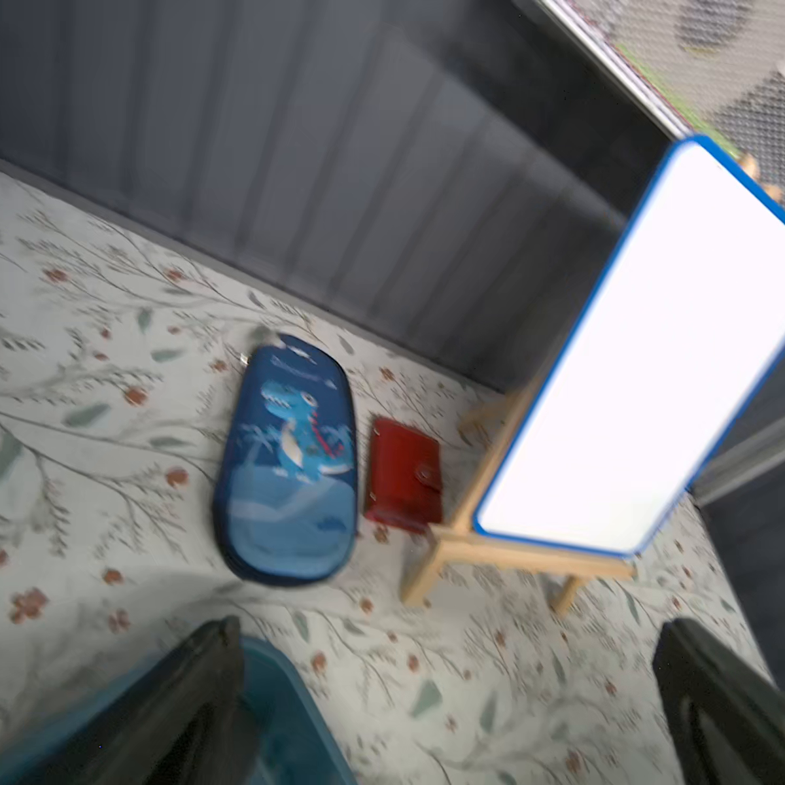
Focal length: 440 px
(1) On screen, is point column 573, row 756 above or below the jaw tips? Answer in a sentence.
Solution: In the camera image, point column 573, row 756 is below the jaw tips.
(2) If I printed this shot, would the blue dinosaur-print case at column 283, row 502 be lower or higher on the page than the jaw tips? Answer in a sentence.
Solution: In the shot, the blue dinosaur-print case at column 283, row 502 appears higher than the jaw tips.
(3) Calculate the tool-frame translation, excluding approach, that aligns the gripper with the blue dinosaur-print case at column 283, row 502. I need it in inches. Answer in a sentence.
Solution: You'd move 4.7 in to the left and 5.2 in down.
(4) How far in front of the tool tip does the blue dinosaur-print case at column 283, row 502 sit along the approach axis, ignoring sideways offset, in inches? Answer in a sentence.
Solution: I'd say 7.8 in.
